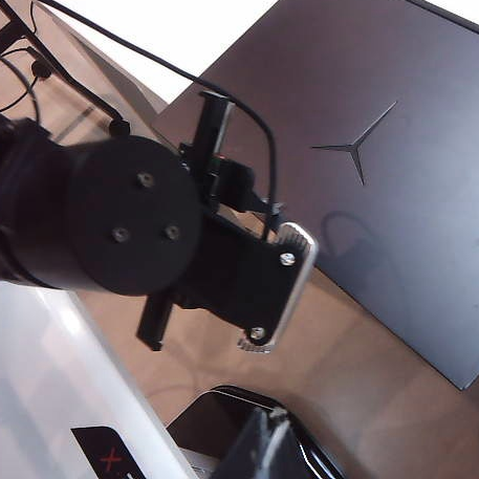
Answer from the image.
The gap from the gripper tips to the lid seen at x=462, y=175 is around 12 inches.
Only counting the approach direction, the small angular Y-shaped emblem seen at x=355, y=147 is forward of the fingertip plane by 12 inches.
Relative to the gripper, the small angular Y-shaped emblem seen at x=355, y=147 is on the right.
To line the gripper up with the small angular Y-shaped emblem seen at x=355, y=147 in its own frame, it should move 2 inches to the right and 3 inches down.
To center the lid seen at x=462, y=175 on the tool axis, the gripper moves 5 inches to the right and 3 inches down.
